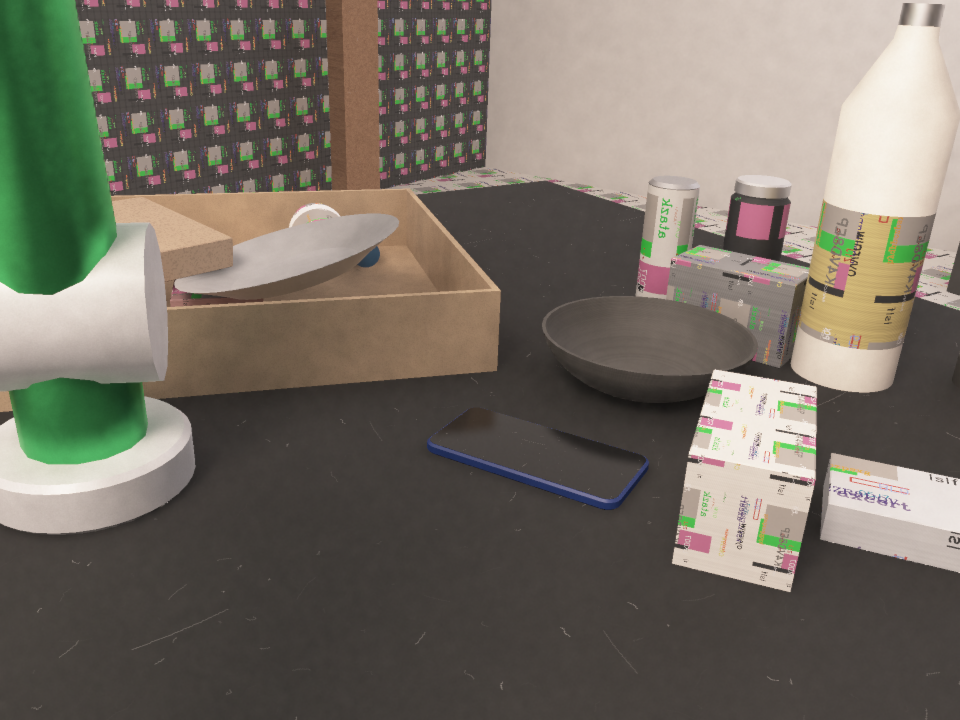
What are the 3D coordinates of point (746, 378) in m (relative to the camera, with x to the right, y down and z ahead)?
(0.179, 0.012, 0.569)

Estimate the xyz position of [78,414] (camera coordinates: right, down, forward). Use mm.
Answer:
(-240, 33, 507)

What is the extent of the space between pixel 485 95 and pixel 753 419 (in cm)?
437.7

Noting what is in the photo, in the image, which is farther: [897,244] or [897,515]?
[897,244]

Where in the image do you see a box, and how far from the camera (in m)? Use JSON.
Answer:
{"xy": [744, 295], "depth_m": 0.776}

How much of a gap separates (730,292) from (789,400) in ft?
0.860

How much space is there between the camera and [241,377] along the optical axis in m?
0.690

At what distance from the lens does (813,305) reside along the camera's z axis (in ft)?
2.424

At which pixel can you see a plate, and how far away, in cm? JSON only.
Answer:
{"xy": [294, 257], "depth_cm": 86.7}

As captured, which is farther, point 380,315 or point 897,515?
point 380,315

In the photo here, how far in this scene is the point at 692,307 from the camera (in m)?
0.786

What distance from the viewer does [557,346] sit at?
684mm

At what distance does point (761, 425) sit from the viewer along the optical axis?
50.7 cm

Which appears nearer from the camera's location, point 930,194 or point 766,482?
point 766,482

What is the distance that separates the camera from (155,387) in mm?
674

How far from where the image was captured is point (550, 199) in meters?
1.378

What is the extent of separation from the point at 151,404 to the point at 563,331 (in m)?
0.355

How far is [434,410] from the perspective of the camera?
0.677 m

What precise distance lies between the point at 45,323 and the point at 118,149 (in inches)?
113.16
